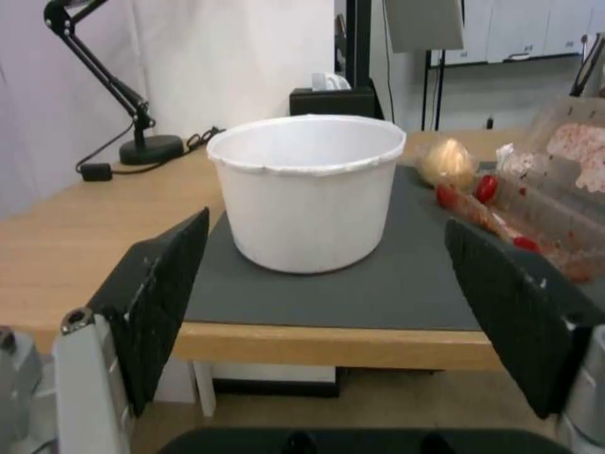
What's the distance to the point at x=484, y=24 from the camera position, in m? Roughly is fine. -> 2.56 m.
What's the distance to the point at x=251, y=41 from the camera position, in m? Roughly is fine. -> 0.81 m.
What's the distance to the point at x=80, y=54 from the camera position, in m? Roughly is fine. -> 0.65 m.
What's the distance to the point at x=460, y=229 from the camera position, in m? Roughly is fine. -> 0.11 m.
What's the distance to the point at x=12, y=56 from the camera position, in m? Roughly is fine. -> 0.83 m.
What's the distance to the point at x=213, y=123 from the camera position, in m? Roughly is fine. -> 0.88 m.
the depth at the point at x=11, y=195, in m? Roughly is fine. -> 0.96 m.
